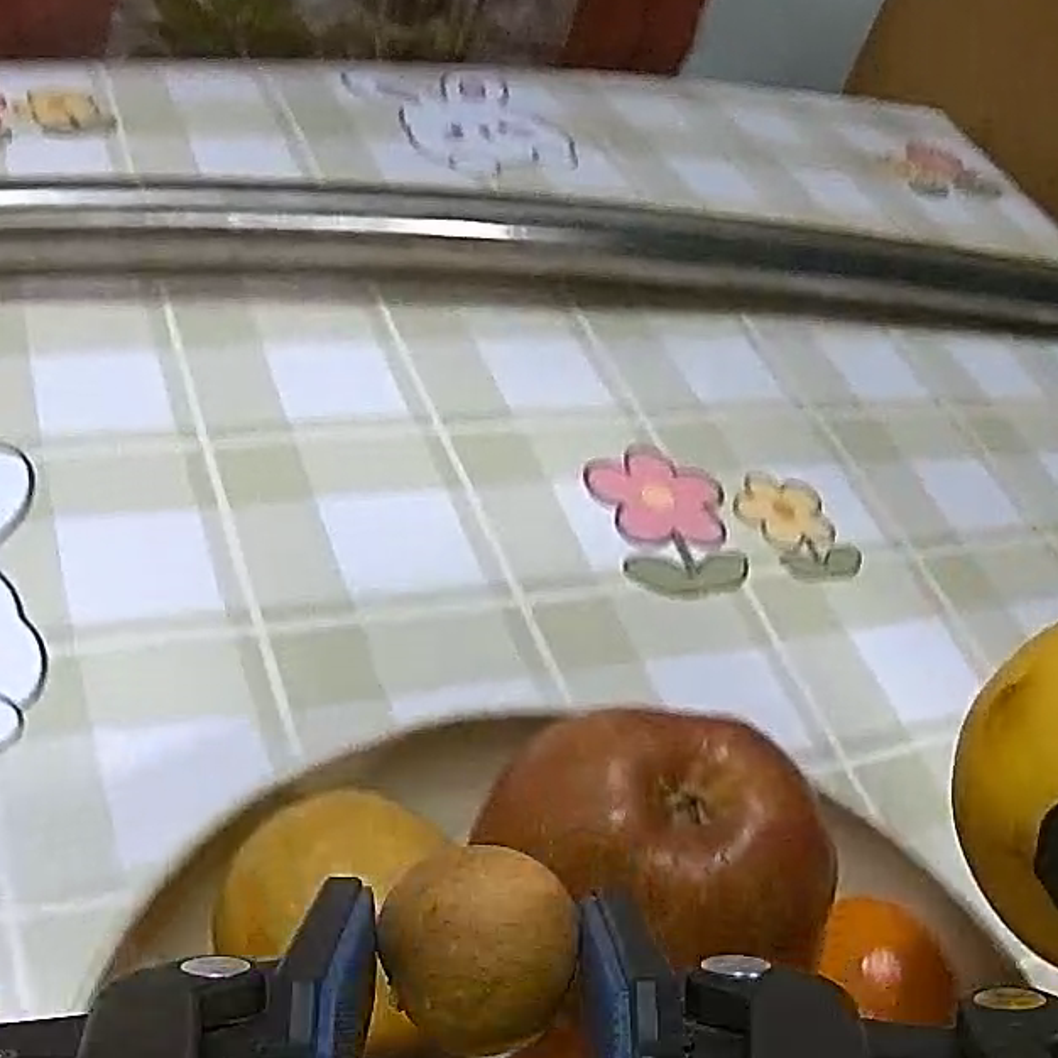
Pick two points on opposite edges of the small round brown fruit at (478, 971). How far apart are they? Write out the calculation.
True size ~ 2.6 cm
Edges: (478, 844), (478, 1057)
Apparent size = 1057 - 844 = 213 px
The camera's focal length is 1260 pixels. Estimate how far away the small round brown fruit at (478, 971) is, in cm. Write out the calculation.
Distance = focal length * true size / apparent size = 1260 * 2.6 / 213 = 15.4 cm
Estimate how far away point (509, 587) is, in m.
0.304
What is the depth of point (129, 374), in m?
0.319
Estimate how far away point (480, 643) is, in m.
0.290
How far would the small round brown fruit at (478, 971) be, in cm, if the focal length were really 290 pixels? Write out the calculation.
Distance = focal length * true size / apparent size = 290 * 2.6 / 213 = 3.5 cm
